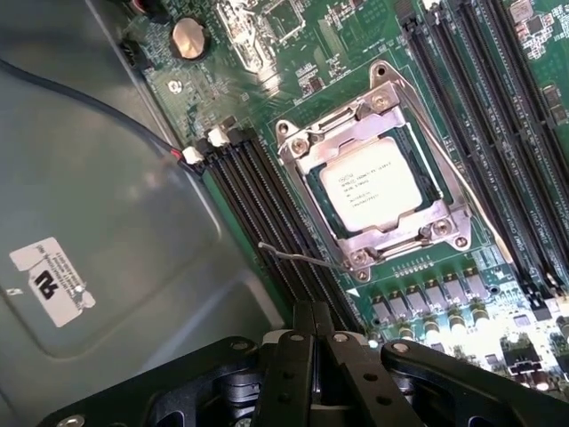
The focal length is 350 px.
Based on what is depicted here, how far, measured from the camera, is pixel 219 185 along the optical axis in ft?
0.70

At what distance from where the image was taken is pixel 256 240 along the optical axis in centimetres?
21.8

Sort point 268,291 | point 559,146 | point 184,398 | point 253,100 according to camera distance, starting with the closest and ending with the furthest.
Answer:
point 184,398, point 559,146, point 253,100, point 268,291

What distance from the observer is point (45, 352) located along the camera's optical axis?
115 millimetres

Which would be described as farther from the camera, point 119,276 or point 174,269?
point 174,269

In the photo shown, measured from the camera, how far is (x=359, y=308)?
8.43 inches

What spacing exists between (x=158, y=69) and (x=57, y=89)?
63 millimetres

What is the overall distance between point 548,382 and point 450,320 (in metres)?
0.06

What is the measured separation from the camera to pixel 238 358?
0.10 meters

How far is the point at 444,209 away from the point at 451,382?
0.11 metres

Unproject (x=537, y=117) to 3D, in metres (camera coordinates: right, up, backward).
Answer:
(0.111, 0.044, -0.151)

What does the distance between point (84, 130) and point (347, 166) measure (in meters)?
0.13

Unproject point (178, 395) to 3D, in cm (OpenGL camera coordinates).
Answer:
(-2.5, -4.2, -8.2)

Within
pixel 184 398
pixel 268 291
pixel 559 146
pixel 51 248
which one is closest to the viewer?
pixel 184 398

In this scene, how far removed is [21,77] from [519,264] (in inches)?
9.57

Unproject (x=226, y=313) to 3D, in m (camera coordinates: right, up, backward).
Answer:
(-0.033, -0.054, -0.198)

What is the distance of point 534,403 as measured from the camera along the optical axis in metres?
0.07

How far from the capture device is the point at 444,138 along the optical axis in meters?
0.17

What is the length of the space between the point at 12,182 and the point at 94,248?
37mm

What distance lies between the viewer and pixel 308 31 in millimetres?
172

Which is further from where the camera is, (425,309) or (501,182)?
(425,309)

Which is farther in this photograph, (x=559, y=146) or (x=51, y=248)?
(x=559, y=146)

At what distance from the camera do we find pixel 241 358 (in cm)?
9.6
